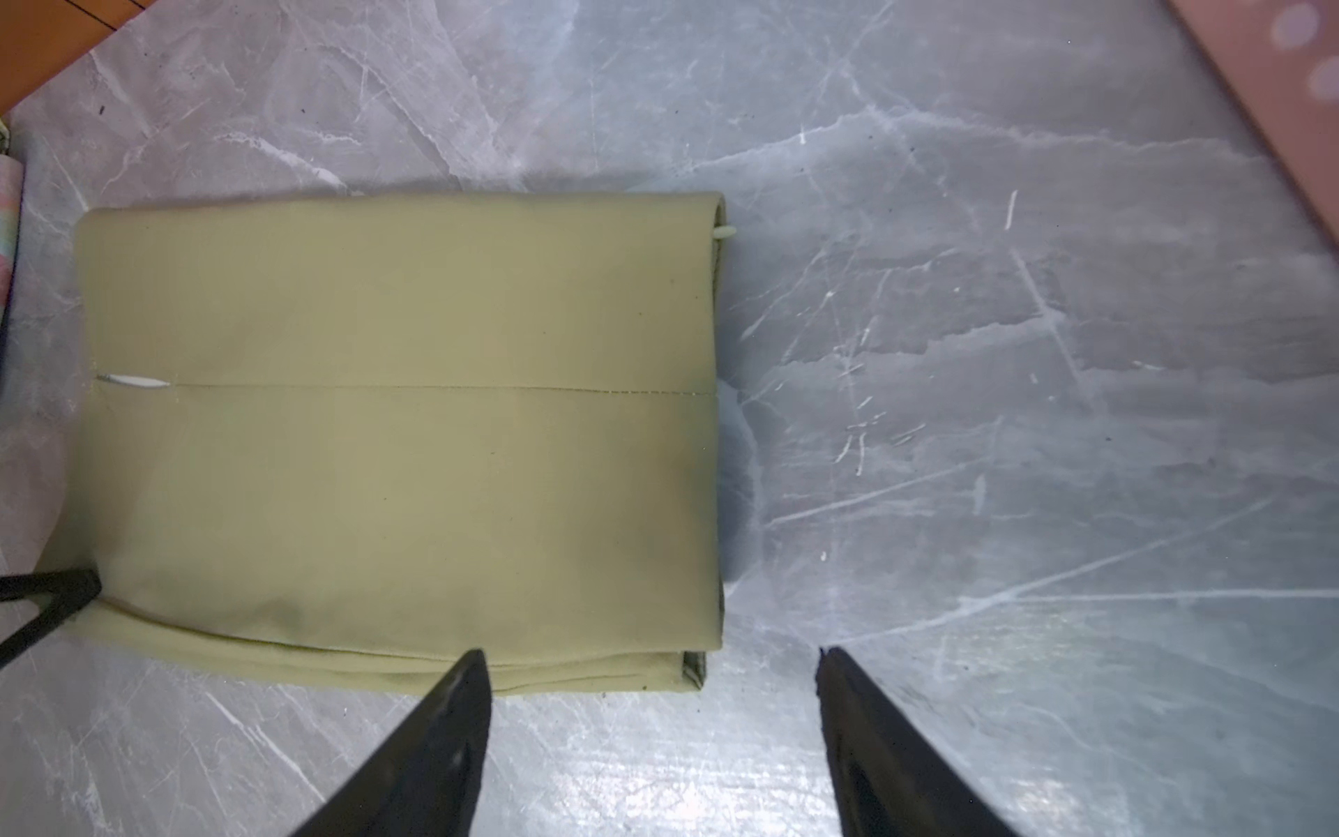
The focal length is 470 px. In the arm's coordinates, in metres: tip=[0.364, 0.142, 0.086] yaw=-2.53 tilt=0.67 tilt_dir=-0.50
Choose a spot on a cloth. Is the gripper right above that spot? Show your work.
Cloth: at (411, 472)
Where the gripper would land: (726, 593)
Error right in the picture ≈ -0.125 m
Error up in the picture ≈ 0.039 m
Picture right, in the arm's axes = (cos(yaw), sin(yaw)) = (cos(-2.53), sin(-2.53)) = (-0.819, -0.574)
Picture up, in the arm's axes = (-sin(yaw), cos(yaw)) = (0.574, -0.819)
Move = error right × picture right + error up × picture up = -0.125 × (-0.819, -0.574) + 0.039 × (0.574, -0.819) = (0.125, 0.040) m
Goal = tip + move = (0.364, 0.142) + (0.125, 0.040) = (0.489, 0.182) m
Distance to move = √(0.125² + 0.040²) = 0.131 m
Lined up (within 0.02 m)? 0.131 ≥ 0.02, so no
